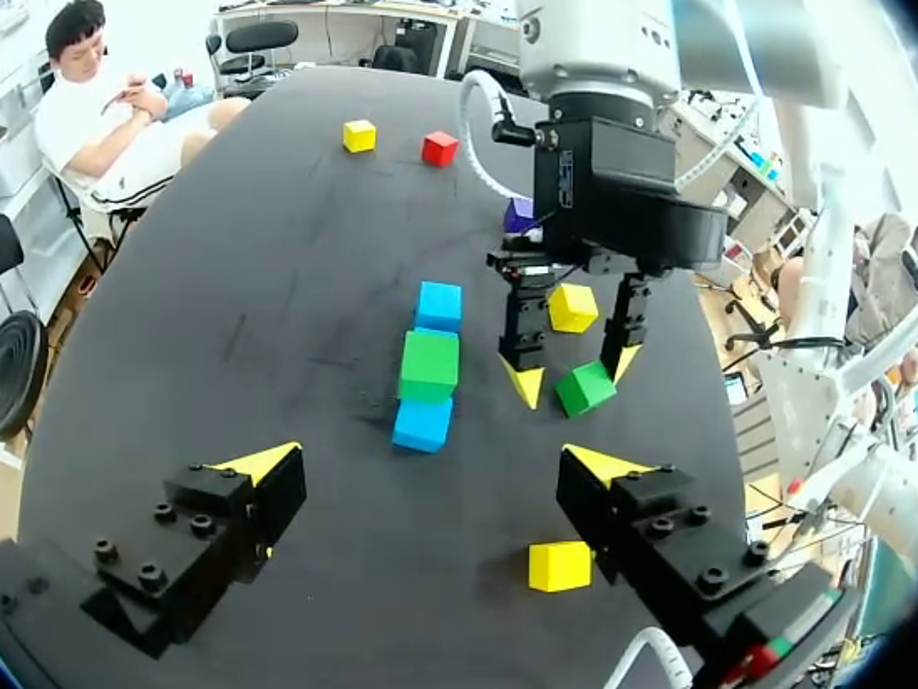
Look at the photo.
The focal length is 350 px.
> Before the grasp: does the green cube at [431, 354] fit within a 2 centimetres grip aperture? Yes or no?
No
